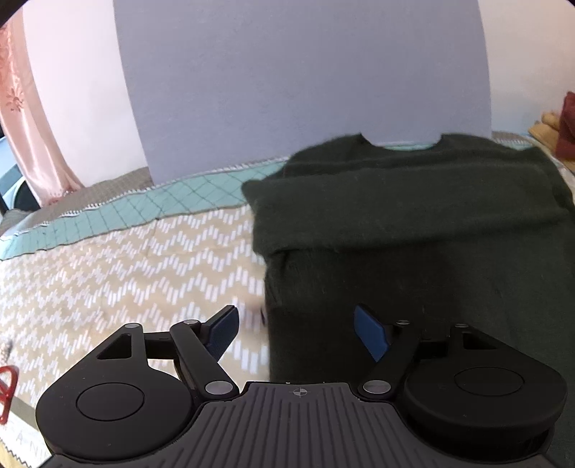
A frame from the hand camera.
In this image, the depth of the point at <431, 145> is roughly 36.4 cm.
Along the camera's viewing axis, the point at <208, 297> is 22.8 cm out.
In the real scene, the point at <470, 278> and the point at <208, 297> are separated by 22.3 cm, point to point.
The camera's distance to the point at <511, 180> comes out to 23.3 cm.
The distance of the point at <465, 160> from the point at <286, 273> is about 26.4 cm.
The camera is separated from the point at <465, 160> by 27.6 cm.
The point at <286, 273> has a depth from the camera of 21.7 cm.
